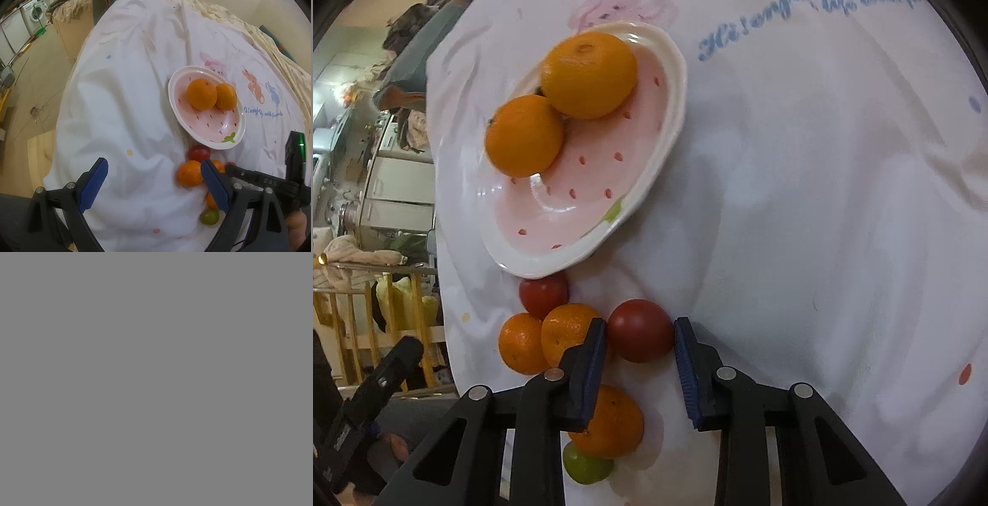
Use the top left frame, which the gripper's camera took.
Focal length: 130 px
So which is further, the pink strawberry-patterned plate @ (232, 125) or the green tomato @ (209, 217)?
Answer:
I'd go with the pink strawberry-patterned plate.
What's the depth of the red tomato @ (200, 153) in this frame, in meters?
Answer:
The red tomato @ (200, 153) sits about 0.193m away.
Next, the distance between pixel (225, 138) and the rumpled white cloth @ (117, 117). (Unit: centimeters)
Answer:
approx 20.8cm
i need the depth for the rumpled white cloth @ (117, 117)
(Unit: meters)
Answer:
Approximately 0.182m.
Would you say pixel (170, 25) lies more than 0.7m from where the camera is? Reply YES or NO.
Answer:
NO
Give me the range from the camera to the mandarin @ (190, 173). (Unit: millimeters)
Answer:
It's roughly 167mm from the lens.
